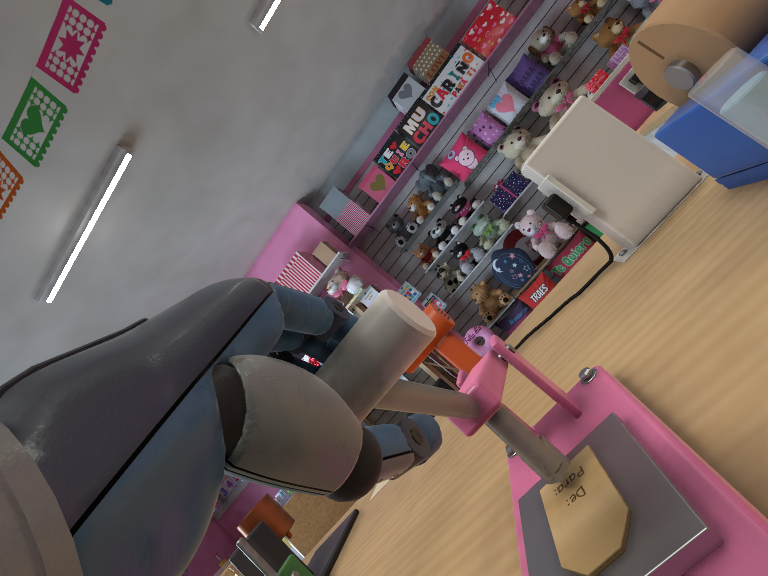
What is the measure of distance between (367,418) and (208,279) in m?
2.31

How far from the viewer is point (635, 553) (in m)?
0.16

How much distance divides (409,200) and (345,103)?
122.3 centimetres

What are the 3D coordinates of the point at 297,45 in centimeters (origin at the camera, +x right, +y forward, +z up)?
(-66.5, 295.1, 186.5)

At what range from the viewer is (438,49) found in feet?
13.25

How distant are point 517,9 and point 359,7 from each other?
1981 millimetres

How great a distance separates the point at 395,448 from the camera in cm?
10.8

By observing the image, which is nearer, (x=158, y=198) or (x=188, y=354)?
(x=188, y=354)

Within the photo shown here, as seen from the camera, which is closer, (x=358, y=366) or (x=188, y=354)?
(x=188, y=354)

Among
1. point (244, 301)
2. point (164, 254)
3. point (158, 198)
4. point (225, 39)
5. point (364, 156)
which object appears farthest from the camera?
point (364, 156)

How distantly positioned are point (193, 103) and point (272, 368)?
120.05 inches

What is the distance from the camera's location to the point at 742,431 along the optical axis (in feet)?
0.65

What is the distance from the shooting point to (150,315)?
12.520ft

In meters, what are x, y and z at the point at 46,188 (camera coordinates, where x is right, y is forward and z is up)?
(-1.915, 2.177, 0.565)

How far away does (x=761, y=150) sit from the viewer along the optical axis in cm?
33.7

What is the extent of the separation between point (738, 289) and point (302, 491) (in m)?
0.34

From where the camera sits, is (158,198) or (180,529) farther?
(158,198)

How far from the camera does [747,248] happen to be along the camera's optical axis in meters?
0.31

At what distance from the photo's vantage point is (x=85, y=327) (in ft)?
10.48

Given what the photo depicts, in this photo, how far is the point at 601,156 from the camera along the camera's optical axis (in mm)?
538

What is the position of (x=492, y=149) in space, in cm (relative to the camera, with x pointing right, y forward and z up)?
(115.4, 408.0, 147.3)

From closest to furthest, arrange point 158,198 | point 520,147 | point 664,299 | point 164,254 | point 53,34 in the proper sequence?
1. point 664,299
2. point 53,34
3. point 158,198
4. point 164,254
5. point 520,147

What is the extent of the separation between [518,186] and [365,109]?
1.96 meters
